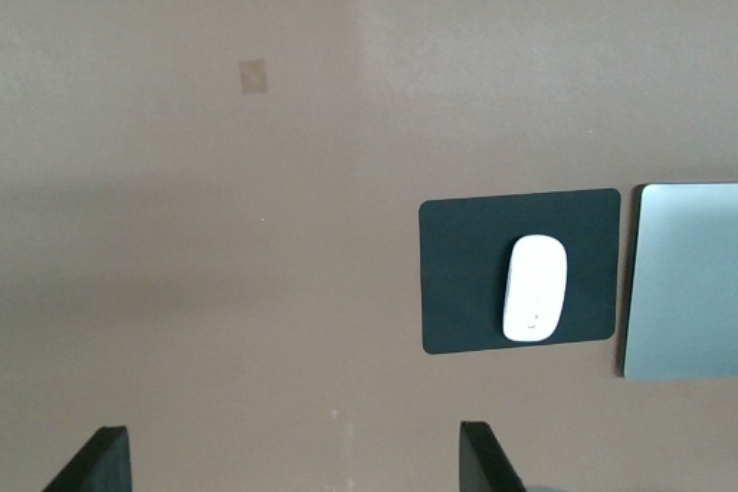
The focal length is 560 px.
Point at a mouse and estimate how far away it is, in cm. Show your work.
Position in the image: (535, 287)
Edge pixels: (529, 341), (541, 235)
Span in pixels = sqrt((541 - 529)**2 + (341 - 235)**2) = 107 px
Real span ~ 11.1 cm
Depth = focal length * real span / span in pixels = 560 * 11.1 / 107 = 58.1 cm
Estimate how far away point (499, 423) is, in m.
0.604
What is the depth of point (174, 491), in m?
0.594
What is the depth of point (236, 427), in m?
0.585
